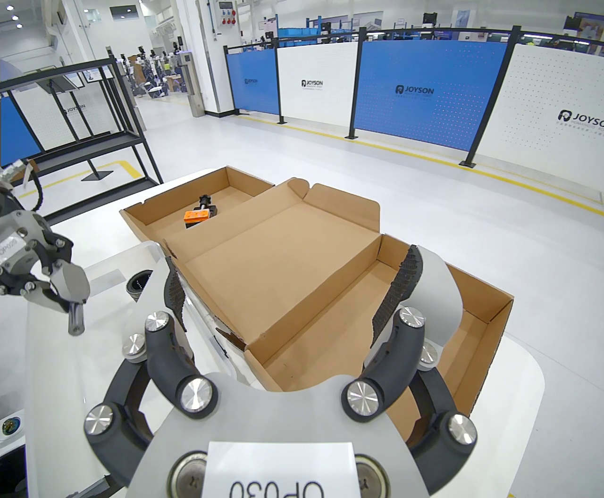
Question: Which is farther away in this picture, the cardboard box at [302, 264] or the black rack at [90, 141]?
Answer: The farther one is the black rack.

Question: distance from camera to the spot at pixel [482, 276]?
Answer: Approximately 126.1 cm.

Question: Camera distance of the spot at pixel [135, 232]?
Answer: Maybe 49.7 cm.

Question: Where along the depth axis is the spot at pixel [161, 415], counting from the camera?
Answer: I'd say 28.8 cm.

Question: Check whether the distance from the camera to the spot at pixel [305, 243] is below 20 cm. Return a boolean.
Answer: False

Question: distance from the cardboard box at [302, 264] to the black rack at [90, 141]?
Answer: Roughly 195.6 cm in a straight line.

